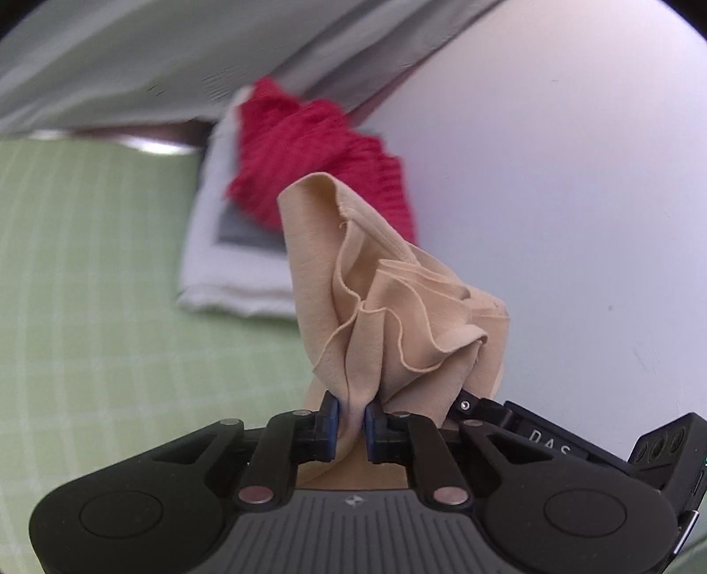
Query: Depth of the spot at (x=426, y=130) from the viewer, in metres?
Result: 0.415 m.
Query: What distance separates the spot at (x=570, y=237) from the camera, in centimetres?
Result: 30.6 cm.
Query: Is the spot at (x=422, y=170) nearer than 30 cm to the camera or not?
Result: Nope.
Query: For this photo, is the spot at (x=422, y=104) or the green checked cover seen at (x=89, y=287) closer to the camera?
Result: The green checked cover seen at (x=89, y=287).
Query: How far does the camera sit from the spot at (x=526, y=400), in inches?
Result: 13.9 in.
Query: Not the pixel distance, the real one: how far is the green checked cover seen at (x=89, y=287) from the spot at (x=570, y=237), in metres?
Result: 0.507 m.
